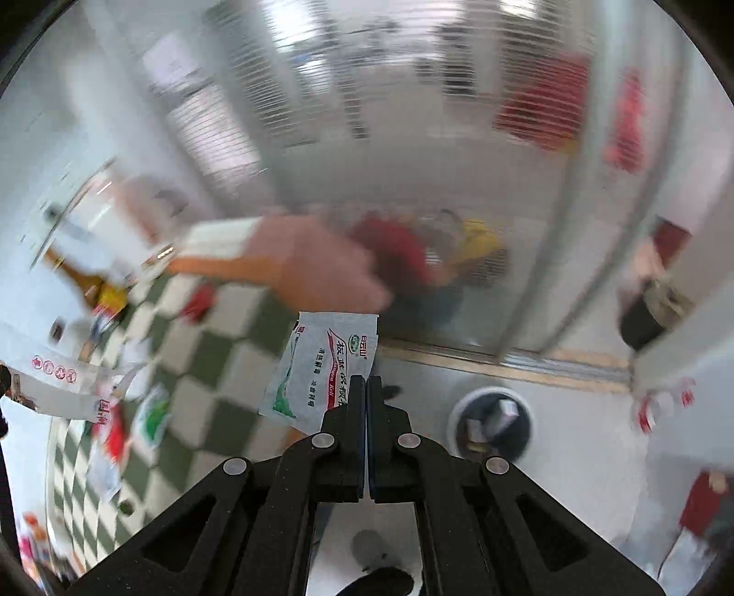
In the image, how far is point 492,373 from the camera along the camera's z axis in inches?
37.41

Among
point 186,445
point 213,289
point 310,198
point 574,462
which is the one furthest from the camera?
point 574,462

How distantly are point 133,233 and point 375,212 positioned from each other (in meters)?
0.45

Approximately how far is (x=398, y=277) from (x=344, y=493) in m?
0.65

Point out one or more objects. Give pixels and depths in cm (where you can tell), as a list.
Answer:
- round bin [493, 424]: 72.2 cm
- brown bottle [87, 284]
- white sachet [321, 367]: 15.0 cm
- checkered cloth [220, 362]: 30.4 cm

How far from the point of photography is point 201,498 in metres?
0.05

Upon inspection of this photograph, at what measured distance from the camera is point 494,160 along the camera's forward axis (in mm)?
328

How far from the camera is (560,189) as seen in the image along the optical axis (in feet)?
1.04

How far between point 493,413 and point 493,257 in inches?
18.72

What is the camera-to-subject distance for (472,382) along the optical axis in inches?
37.60

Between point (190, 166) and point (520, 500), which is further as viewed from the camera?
point (190, 166)

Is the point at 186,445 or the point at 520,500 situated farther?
the point at 186,445

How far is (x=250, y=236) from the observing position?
400 mm

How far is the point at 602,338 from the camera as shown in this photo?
0.87 meters

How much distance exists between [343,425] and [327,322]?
0.08 metres

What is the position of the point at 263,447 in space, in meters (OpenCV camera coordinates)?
(-0.144, 0.191, 0.346)

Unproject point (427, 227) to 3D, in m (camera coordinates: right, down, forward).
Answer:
(0.118, -0.160, 0.509)

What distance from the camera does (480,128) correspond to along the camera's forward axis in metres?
0.29
